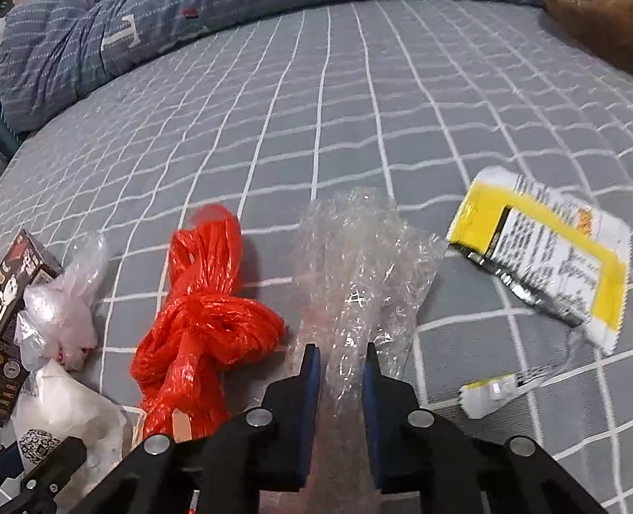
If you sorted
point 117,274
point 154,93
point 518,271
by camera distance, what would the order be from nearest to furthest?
point 518,271 → point 117,274 → point 154,93

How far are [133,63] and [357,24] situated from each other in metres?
0.571

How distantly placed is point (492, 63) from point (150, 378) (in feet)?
1.399

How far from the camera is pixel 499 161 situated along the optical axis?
19.5 centimetres

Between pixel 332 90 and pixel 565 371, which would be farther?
pixel 332 90

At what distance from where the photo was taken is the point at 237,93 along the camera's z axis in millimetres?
359

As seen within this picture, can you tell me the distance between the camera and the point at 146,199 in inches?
10.50

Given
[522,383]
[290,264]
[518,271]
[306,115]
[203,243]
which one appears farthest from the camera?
[306,115]

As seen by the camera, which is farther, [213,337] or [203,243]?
[203,243]

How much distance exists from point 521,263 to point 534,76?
0.917 ft

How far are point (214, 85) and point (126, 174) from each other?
0.606 feet

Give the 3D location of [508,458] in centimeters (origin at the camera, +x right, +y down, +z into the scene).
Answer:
(4.2, 4.5, 5.5)

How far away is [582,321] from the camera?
0.400 ft

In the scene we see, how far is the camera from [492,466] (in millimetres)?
57

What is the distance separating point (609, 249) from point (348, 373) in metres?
0.163

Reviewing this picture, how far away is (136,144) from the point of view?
0.350 m

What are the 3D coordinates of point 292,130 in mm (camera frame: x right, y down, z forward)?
(-22, -109, 271)

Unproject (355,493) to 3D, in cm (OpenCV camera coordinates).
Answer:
(1.4, 9.2, 10.4)

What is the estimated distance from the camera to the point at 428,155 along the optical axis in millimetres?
211

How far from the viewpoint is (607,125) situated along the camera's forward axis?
0.648 feet

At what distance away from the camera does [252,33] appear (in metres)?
0.531

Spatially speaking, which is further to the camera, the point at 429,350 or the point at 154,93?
the point at 154,93

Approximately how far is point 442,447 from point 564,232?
142mm
